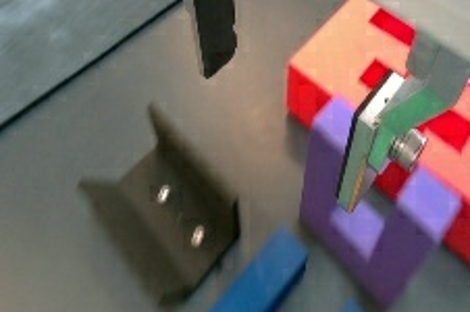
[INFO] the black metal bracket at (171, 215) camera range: 305 mm
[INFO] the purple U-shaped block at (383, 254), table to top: 100 mm
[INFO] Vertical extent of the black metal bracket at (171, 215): 48 mm
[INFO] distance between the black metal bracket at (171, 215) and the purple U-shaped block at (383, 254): 187 mm
